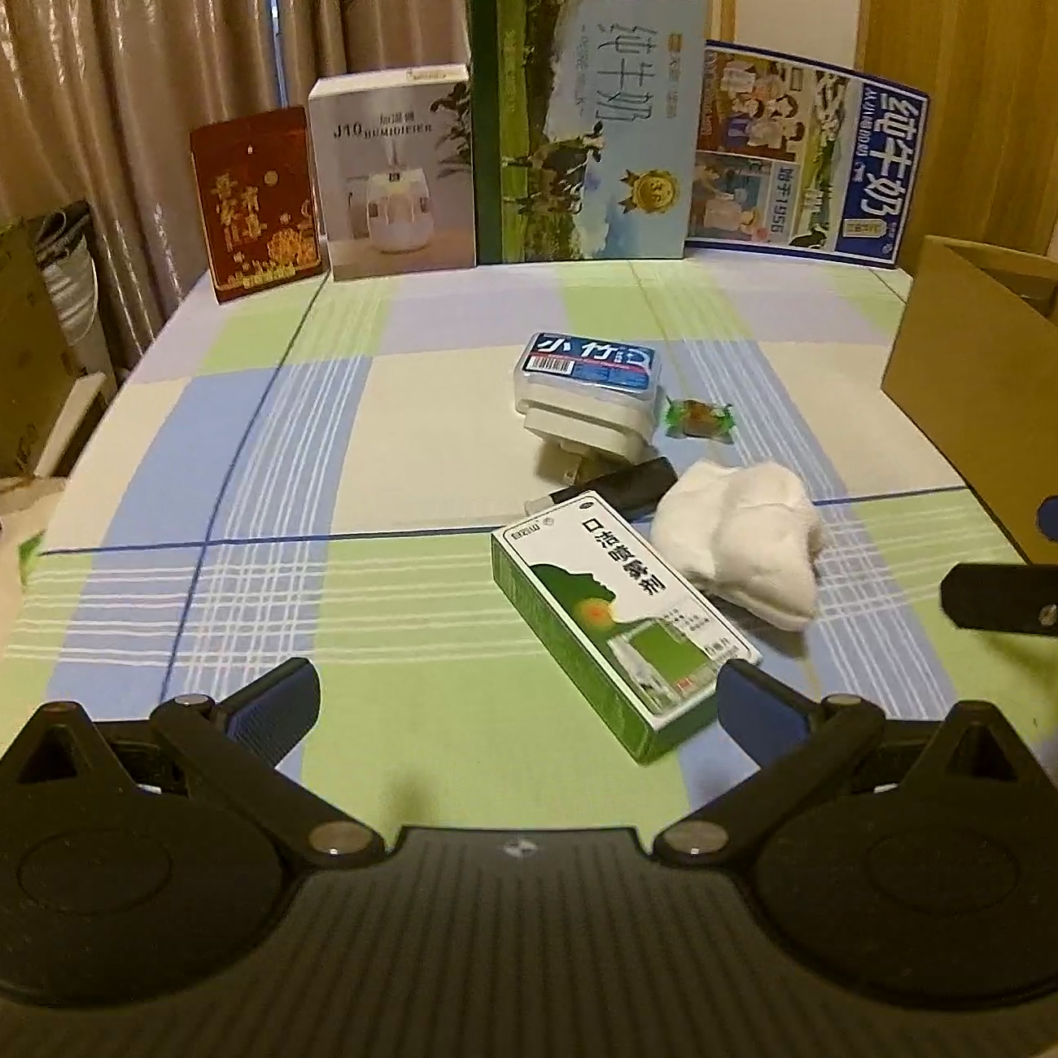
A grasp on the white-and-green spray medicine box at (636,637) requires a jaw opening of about 6.0 cm.
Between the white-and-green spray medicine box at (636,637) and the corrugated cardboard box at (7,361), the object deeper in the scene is the corrugated cardboard box.
